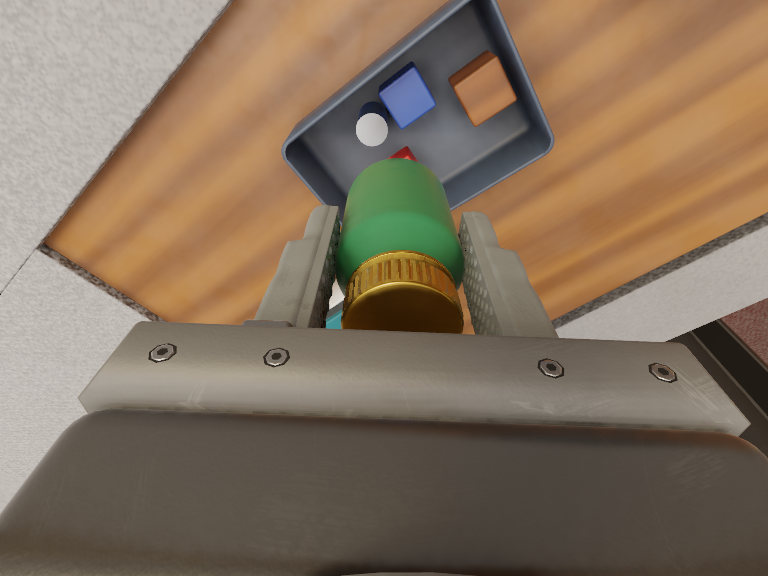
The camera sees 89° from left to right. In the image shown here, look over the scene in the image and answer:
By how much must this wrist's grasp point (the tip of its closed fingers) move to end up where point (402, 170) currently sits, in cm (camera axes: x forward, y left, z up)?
(0.1, -0.1, 2.5)

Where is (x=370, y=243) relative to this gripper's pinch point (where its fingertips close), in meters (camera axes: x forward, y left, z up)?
(-0.033, 0.011, -0.009)

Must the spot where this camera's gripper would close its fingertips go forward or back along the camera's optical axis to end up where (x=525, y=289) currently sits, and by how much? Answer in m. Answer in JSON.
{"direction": "back", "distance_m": 0.048}

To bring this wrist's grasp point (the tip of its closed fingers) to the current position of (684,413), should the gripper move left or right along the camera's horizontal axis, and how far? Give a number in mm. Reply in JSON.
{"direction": "right", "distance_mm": 44}

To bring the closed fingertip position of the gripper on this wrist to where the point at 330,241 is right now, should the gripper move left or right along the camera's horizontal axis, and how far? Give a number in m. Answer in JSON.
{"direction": "left", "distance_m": 0.024}

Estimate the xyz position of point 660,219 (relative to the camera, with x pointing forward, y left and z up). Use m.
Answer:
(0.356, -0.250, 0.062)

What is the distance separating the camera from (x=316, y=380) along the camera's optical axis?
6.8cm

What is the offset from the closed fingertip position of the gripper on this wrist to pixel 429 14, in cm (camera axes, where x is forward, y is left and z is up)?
(10.1, -2.4, 15.9)

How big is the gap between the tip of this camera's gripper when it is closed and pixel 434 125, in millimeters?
178

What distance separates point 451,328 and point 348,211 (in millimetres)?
66

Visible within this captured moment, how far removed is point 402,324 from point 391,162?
0.09m

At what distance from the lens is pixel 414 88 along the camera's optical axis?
26.6cm

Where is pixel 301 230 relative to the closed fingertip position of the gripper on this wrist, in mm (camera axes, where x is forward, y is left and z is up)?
(202, 83, 29)

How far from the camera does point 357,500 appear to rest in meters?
0.05

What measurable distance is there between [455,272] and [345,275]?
0.126 feet

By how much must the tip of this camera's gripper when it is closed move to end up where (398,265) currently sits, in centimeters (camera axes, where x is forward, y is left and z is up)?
(-4.8, 0.2, -1.7)

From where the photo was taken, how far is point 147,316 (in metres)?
0.42

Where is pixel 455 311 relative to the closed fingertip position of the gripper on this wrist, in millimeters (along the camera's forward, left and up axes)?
(-48, -15, -31)

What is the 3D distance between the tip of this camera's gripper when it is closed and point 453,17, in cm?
19.0

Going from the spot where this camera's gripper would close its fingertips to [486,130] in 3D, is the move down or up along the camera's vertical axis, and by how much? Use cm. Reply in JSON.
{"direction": "up", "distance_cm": 9.9}
